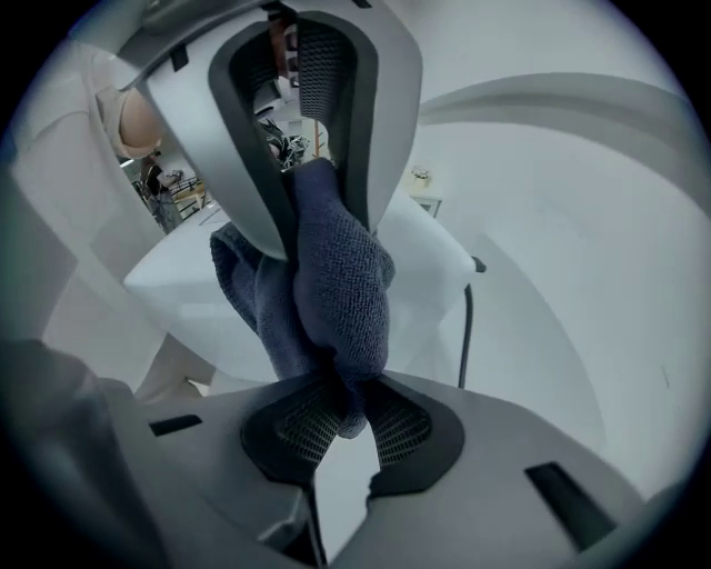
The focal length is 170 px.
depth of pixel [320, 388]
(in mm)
I'd say 82 mm.
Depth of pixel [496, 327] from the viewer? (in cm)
Estimated at 37.5 cm.
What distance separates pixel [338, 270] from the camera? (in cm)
About 6.3 cm.
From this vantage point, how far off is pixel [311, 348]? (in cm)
Somewhere near 9.2 cm.
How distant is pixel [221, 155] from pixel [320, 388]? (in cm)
Roughly 10.8 cm.
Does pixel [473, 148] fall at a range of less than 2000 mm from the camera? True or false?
True.
